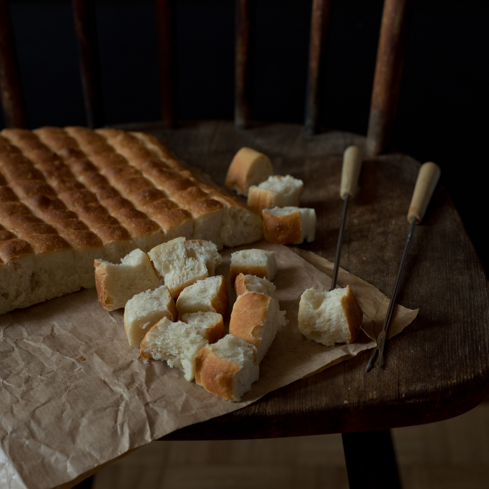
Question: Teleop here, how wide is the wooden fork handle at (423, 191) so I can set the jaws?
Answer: ~16 millimetres

